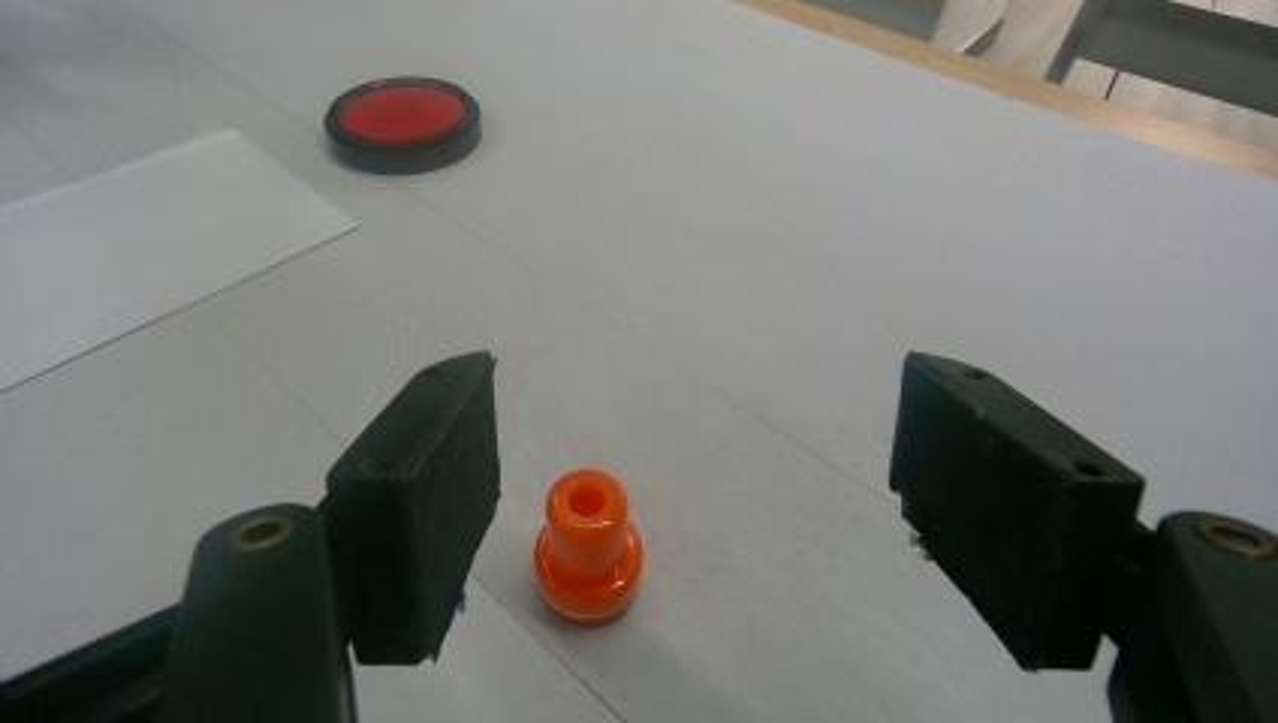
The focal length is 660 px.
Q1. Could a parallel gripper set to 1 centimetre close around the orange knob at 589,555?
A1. nope

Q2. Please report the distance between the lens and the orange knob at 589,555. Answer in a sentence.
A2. It's roughly 14.0 centimetres from the lens.

